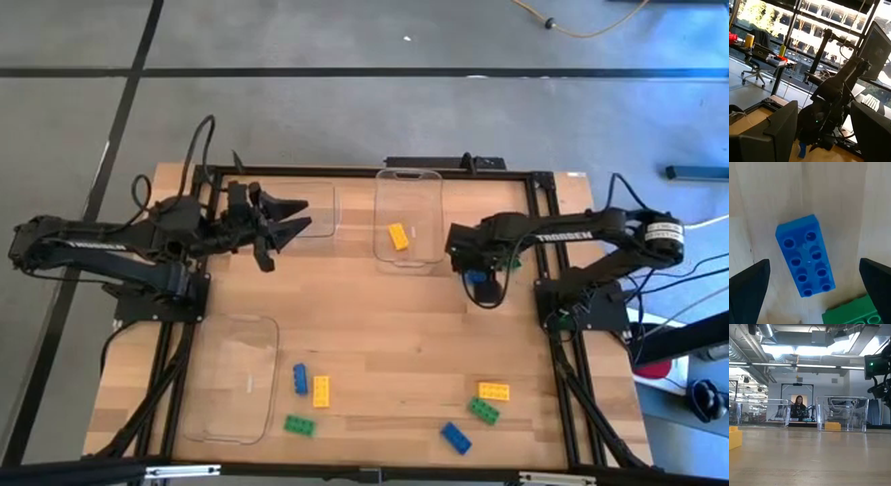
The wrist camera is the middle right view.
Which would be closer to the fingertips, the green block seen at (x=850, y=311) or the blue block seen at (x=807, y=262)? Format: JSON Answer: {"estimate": "blue block"}
